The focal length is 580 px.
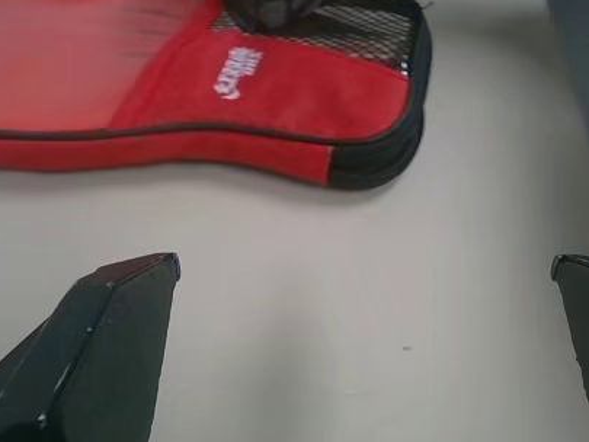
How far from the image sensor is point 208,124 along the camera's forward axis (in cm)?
22.1

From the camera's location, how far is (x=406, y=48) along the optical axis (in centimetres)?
25.5

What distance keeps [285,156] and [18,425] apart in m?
0.169

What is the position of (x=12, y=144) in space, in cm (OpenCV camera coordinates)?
(-10.5, -2.8, 21.7)

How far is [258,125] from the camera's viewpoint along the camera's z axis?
0.219 metres

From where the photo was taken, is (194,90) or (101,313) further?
(194,90)

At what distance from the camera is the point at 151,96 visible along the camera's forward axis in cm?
23.3

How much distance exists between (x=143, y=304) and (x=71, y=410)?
0.98 inches

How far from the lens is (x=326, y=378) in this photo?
0.624ft

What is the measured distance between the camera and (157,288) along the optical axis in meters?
0.093

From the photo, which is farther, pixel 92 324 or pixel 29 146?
pixel 29 146

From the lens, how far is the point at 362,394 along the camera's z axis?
0.187m

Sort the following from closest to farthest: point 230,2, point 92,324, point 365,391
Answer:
point 92,324
point 365,391
point 230,2

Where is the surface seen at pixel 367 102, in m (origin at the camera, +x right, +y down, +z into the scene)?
(0.029, -0.047, 0.228)

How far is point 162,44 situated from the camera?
25.5 centimetres

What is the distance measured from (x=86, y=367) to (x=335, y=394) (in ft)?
0.436

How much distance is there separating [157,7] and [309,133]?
11.1 cm
